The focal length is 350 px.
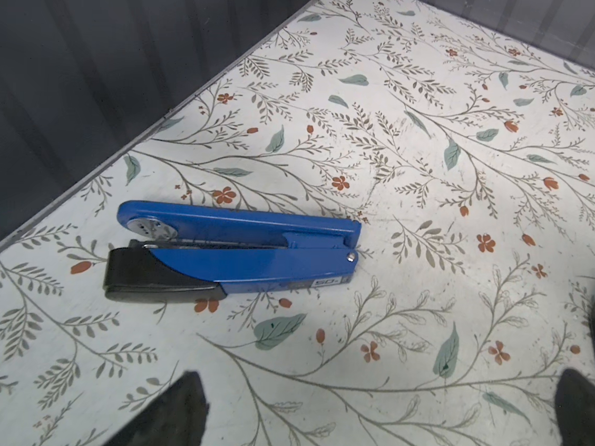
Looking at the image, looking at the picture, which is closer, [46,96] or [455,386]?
[455,386]

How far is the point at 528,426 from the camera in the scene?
7.92 inches

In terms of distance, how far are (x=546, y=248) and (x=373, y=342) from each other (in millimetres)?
165

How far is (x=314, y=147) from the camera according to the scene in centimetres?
31.9

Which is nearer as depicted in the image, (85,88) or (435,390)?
(435,390)

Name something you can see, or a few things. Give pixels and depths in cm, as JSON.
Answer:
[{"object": "blue stapler", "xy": [233, 253], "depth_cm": 23.7}]

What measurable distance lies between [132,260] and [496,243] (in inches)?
10.01

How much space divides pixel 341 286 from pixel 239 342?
0.234 feet

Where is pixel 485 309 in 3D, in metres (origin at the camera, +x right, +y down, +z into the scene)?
(0.135, 0.059, 0.238)

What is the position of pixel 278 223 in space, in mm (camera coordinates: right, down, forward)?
(-10, 0, 240)

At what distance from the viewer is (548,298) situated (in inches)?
9.41

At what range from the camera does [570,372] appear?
3.18 inches

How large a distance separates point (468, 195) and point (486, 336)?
0.115 metres

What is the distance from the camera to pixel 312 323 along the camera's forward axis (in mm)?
241

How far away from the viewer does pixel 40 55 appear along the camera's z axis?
286mm

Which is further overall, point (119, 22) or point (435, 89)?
point (435, 89)

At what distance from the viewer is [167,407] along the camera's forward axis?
9.2cm

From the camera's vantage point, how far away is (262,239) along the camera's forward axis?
25.1cm
